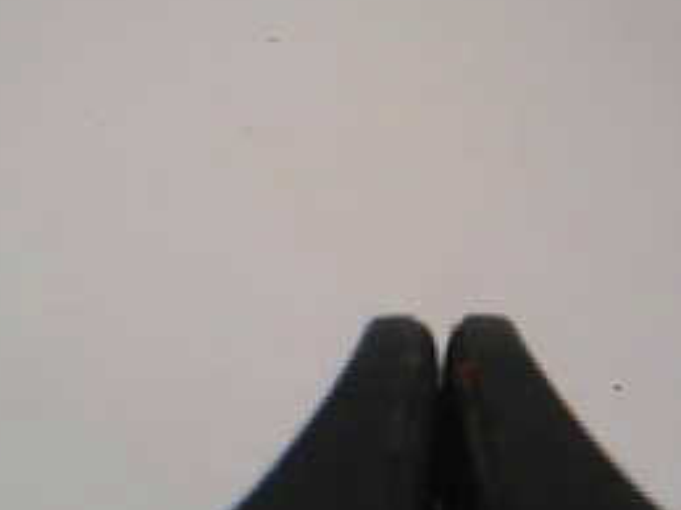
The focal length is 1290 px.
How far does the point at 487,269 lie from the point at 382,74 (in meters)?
0.117

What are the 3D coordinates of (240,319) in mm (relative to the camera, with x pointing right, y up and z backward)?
(-29, -19, -388)

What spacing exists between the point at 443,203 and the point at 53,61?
16.4cm

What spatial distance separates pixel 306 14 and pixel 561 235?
0.165m

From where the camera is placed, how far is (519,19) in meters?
0.532

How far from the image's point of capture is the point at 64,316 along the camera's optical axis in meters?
0.386

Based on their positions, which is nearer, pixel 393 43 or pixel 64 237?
pixel 64 237

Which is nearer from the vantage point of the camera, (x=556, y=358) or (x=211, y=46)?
(x=556, y=358)

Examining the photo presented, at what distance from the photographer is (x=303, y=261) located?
0.409 meters

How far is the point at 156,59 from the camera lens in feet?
1.629

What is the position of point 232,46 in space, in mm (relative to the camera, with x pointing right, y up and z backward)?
(-42, 82, -506)

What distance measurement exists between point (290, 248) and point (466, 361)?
30.7 cm

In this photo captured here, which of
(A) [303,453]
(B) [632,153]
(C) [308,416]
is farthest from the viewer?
(B) [632,153]

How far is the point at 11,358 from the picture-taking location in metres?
0.373

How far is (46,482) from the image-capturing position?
340 mm

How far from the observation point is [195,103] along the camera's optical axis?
1.556 ft

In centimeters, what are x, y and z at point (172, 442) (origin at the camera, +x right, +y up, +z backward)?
(-4.4, -4.9, -35.1)

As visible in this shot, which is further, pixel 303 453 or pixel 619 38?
pixel 619 38

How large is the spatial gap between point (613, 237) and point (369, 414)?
338mm

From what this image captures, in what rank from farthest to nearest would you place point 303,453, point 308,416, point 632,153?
point 632,153 > point 308,416 > point 303,453

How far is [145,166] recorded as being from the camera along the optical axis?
17.43 inches

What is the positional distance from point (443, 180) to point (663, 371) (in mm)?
107

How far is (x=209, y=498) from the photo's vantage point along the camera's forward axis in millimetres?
338
